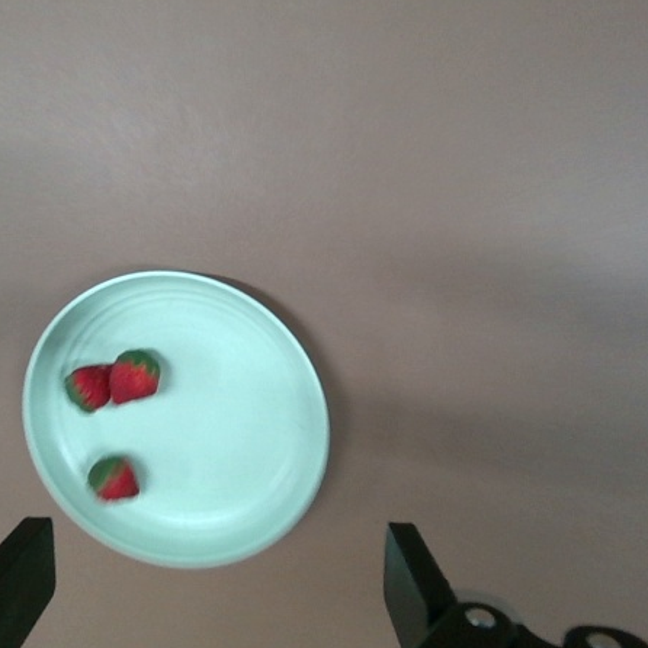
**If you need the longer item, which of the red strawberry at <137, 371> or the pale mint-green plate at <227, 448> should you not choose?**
The red strawberry

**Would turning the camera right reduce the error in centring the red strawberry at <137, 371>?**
No

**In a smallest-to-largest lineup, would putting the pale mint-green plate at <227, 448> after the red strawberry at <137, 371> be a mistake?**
No

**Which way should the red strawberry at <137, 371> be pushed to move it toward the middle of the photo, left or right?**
Right

